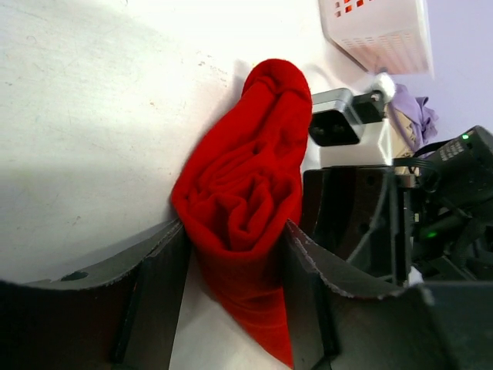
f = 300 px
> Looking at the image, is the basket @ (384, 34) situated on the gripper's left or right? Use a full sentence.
The side of the gripper that the basket is on is the right.
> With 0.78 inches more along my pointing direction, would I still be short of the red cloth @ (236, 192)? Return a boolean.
false
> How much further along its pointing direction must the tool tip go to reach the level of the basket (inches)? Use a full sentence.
The fingertips would come level with the basket after a forward move of 10.3 inches.
